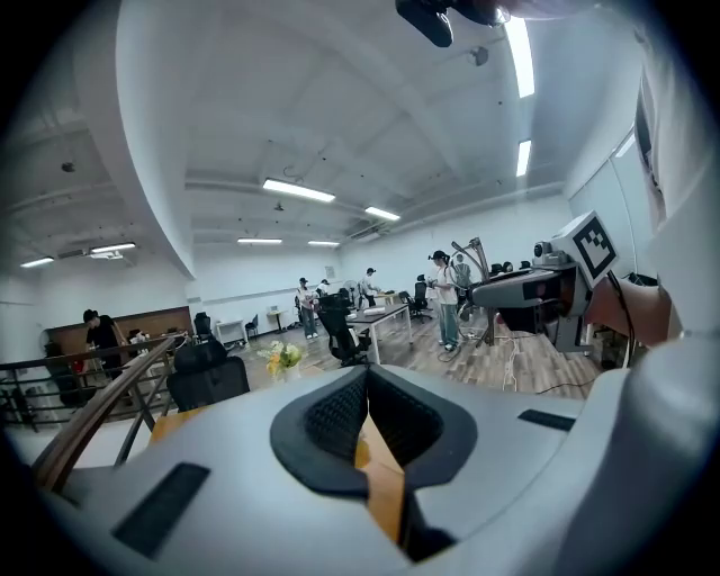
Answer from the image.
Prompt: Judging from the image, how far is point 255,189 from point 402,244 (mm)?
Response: 4607 mm or so.

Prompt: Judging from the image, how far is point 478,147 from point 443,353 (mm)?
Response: 4194 mm or so.

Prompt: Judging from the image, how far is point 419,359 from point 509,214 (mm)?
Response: 4572 mm or so.

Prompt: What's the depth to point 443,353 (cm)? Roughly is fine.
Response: Maybe 240 cm.

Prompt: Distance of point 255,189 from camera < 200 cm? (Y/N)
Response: N

